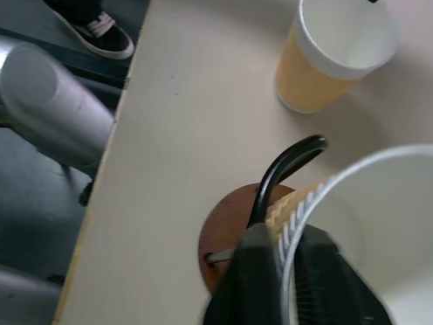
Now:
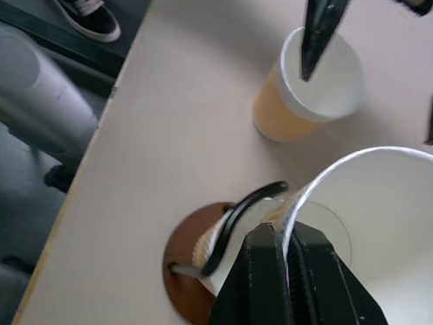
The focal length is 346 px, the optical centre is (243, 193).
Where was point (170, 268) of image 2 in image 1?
[206, 259]
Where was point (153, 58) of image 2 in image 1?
[163, 44]
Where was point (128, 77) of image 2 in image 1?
[140, 66]
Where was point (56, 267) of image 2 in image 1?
[88, 270]
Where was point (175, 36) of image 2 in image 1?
[183, 18]
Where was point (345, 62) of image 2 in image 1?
[370, 9]
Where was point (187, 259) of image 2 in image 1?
[223, 248]
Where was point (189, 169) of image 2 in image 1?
[215, 154]
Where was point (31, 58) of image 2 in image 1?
[48, 70]
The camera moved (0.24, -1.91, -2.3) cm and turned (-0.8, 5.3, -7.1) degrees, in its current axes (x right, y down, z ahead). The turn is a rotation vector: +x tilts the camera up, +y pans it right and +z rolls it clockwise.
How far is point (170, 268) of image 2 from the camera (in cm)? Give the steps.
Same point in image 1: (206, 259)
Lens distortion: small
Corrected for the turn = (206, 259) rotated by (0.8, -5.3, 7.1) degrees = (166, 248)
Parallax in y = 248 - 268 = -20 px
Pixels from centre = 248 - 193 = 55 px
Depth = (focal length * move down - pixels from centre * move ahead) / parallax = (346 * (-1.91) - 55 * (-2.3)) / (-20) = (-660.86 - (-126.5)) / (-20) = -534.36 / (-20) = 26.7 cm
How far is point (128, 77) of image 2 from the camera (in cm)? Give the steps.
Same point in image 1: (140, 66)
Lens distortion: small
Corrected for the turn = (140, 66) rotated by (0.8, -5.3, 7.1) degrees = (121, 42)
Parallax in y = 42 - 77 = -35 px
Pixels from centre = 42 - 193 = -151 px
Depth = (focal length * move down - pixels from centre * move ahead) / parallax = (346 * (-1.91) - (-151) * (-2.3)) / (-35) = (-660.86 - 347.3) / (-35) = -1008.16 / (-35) = 28.8 cm
